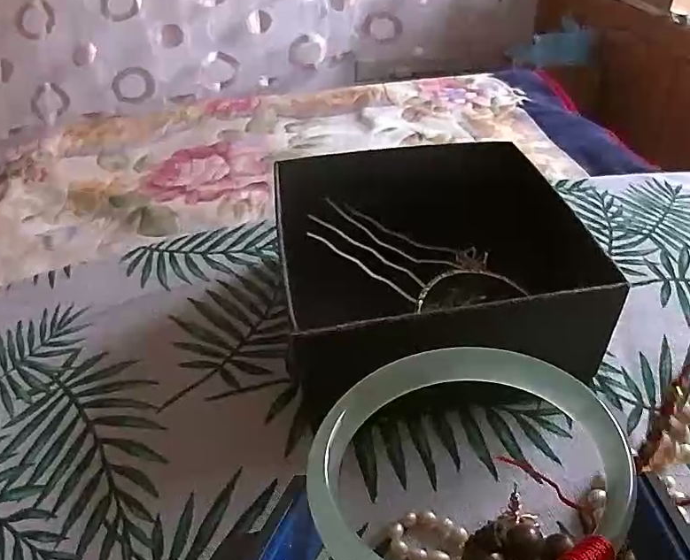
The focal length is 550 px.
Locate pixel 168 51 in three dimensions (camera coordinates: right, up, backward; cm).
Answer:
(-66.7, 81.6, -177.5)

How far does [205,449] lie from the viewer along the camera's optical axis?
21.0 cm

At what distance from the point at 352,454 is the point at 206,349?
0.303 ft

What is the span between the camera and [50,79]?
169.0cm

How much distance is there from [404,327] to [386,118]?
3.555 feet

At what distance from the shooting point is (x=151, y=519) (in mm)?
186

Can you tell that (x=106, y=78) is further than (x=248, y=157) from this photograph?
Yes

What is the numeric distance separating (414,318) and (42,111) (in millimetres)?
2067

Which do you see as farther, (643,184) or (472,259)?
(643,184)

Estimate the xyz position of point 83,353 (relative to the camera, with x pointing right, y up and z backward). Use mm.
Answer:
(-138, -33, -258)

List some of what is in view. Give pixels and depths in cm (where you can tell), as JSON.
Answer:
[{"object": "pale green jade bangle", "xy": [468, 485]}, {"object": "floral bed", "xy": [194, 157], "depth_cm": 109.6}, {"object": "metal hair comb", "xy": [388, 246], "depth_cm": 27.5}, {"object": "open black box", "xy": [451, 264]}, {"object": "leaf-print cloth", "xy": [34, 413], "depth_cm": 23.0}]

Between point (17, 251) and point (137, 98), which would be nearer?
point (17, 251)

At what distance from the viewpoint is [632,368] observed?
0.224 m

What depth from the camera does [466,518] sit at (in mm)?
177

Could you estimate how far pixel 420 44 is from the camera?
197.1 cm

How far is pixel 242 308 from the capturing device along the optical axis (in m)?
0.275

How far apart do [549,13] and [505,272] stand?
6.837 ft

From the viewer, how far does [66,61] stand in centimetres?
167.4
